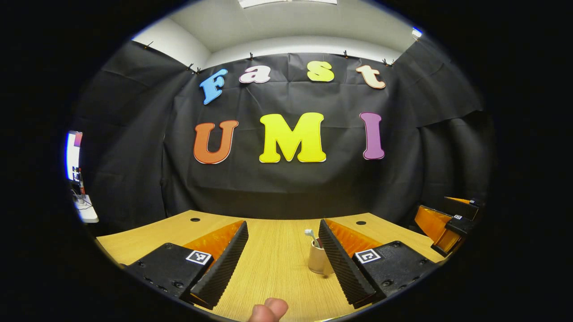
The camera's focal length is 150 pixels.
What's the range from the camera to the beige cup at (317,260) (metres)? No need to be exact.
About 0.25 m
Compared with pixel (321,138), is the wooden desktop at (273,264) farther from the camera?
Nope
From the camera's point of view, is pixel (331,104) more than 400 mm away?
Yep
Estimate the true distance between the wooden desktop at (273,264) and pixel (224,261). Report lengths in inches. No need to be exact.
About 12 in
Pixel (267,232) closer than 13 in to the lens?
Nope
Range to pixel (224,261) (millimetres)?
About 70 mm
